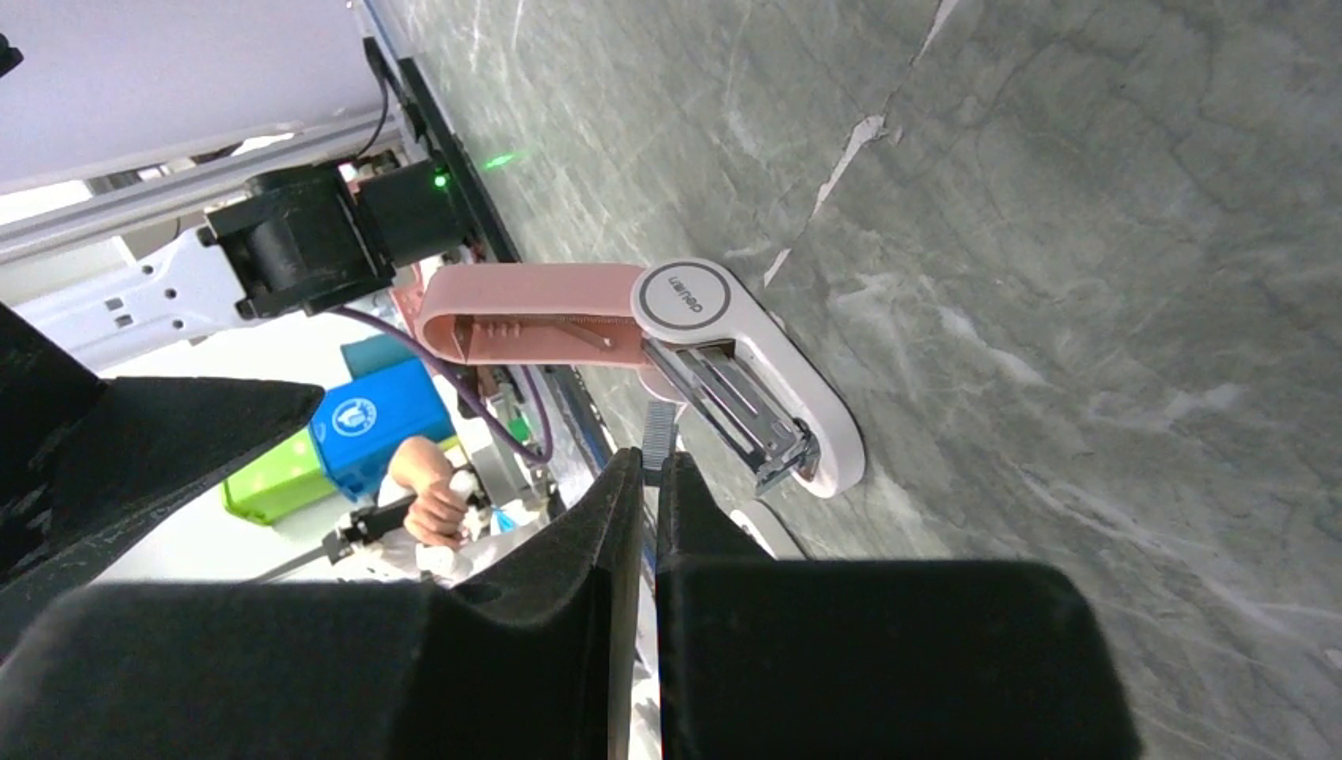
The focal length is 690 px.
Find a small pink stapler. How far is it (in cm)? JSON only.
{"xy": [668, 320], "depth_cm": 15.6}
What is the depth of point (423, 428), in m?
2.581
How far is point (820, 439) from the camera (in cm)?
14.3
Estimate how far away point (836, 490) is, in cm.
14.6
